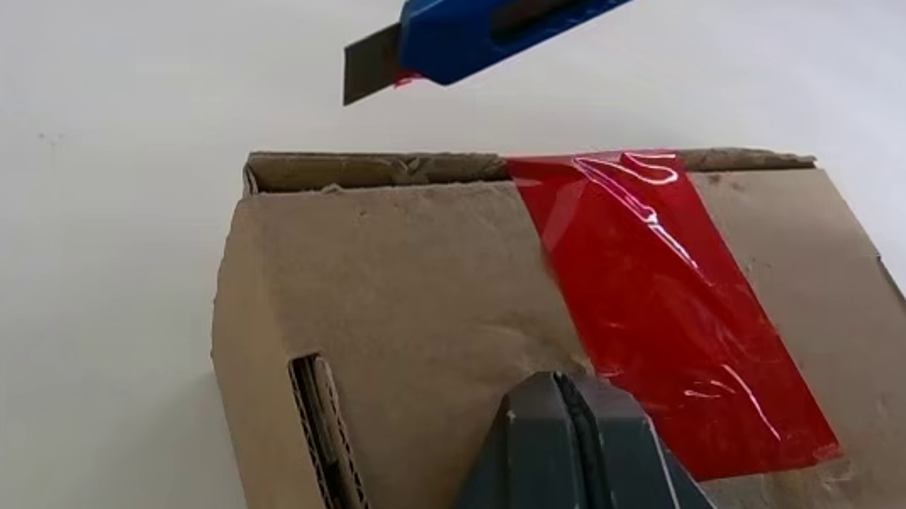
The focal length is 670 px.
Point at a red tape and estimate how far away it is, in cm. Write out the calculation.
Pixel: (672, 323)
Edge pixels: (577, 157), (754, 472)
Span in the image = sqrt((754 - 577)**2 + (472 - 157)**2) = 361 px
Real span ~ 6.8 cm
Distance from the camera = focal length * real span / span in the image = 670 * 6.8 / 361 = 12.6 cm
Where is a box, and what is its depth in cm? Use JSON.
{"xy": [389, 297], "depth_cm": 10.1}
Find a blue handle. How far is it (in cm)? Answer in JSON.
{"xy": [450, 39], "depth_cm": 9.0}
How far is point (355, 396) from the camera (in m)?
0.090
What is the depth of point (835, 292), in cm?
14.6
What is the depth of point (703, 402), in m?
0.115
